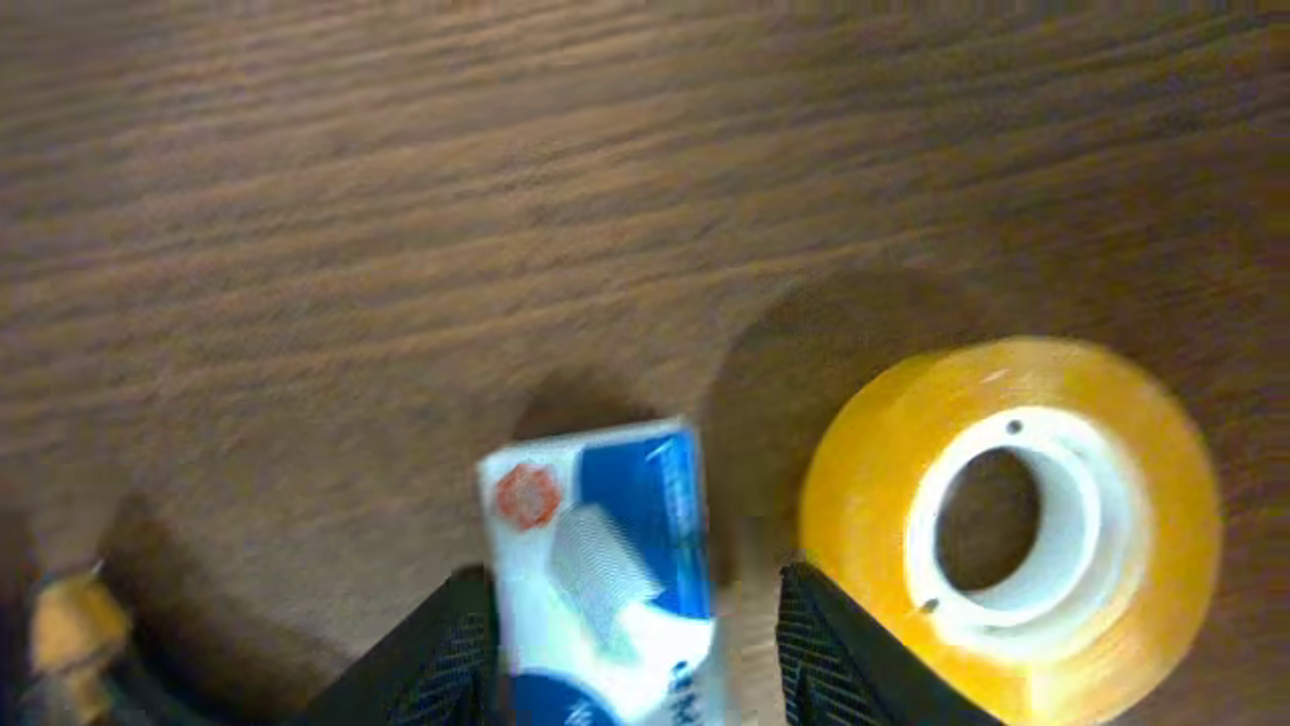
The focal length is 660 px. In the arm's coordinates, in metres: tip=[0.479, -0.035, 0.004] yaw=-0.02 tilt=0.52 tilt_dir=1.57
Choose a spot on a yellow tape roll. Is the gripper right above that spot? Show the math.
Yellow tape roll: at (1018, 503)
Spot straight below the gripper: (639, 596)
Offset right in the image ≈ 0.065 m
Offset up in the image ≈ 0.012 m
Image right, in the arm's axes = (cos(yaw), sin(yaw)) = (cos(-0.02), sin(-0.02)) = (1.000, -0.020)
Image up, in the arm's axes = (-sin(yaw), cos(yaw)) = (0.020, 1.000)
Move = offset right · image right + offset up · image up = 0.065 · (1.000, -0.020) + 0.012 · (0.020, 1.000) = (0.065, 0.011) m
Goal = tip + move = (0.479, -0.035) + (0.065, 0.011) = (0.544, -0.024) m
Distance to move = √(0.065² + 0.011²) = 0.066 m
Lined up (within 0.02 m)? 0.066 ≥ 0.02, so no
